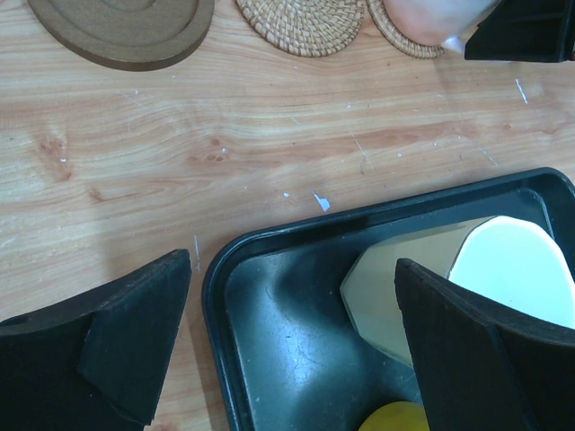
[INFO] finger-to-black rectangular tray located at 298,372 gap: 11 centimeters
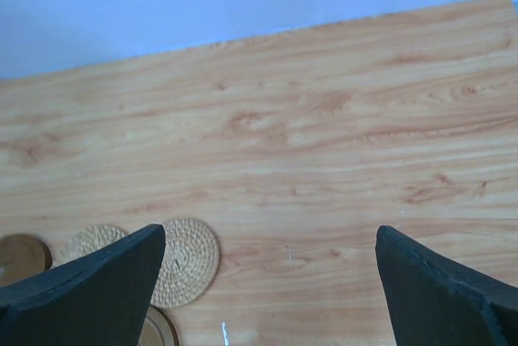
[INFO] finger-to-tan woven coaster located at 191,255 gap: 26 centimeters
